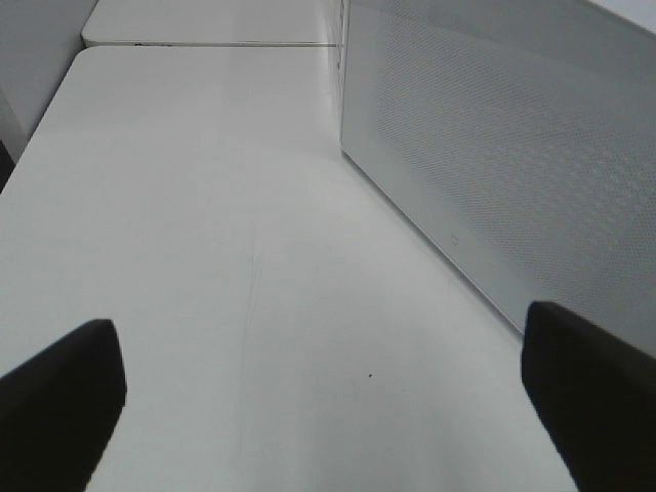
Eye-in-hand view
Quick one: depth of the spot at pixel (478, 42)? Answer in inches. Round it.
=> 13 inches
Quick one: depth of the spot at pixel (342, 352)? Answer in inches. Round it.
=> 16 inches
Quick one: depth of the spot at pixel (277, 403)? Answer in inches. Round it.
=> 15 inches
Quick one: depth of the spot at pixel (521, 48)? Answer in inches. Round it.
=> 12 inches
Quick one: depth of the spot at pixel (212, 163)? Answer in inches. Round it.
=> 21 inches
